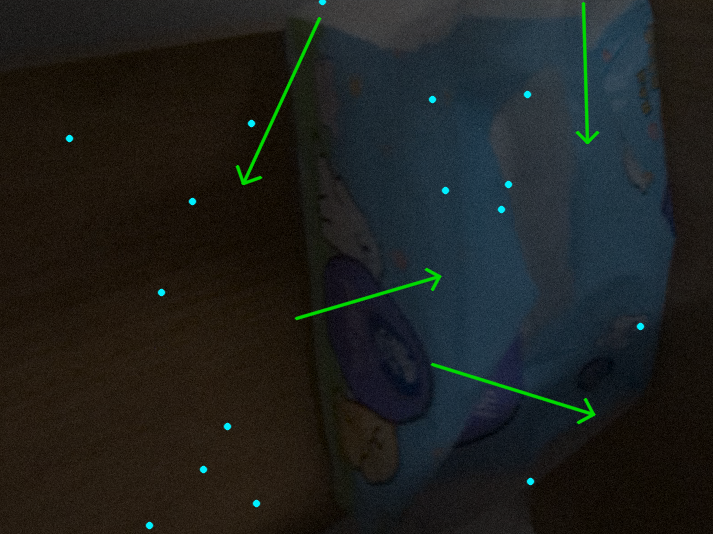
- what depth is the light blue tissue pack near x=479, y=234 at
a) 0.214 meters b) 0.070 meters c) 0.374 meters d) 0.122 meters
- d)
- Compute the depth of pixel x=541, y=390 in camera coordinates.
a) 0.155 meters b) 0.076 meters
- a)
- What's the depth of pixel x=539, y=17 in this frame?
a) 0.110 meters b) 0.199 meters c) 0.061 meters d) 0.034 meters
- a)
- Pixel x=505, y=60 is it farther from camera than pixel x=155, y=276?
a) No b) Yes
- a)
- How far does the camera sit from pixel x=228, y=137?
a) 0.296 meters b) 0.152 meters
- b)
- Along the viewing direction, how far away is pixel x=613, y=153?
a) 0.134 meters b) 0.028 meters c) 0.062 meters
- a)
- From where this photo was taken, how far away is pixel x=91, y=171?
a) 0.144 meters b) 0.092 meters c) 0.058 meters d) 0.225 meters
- a)
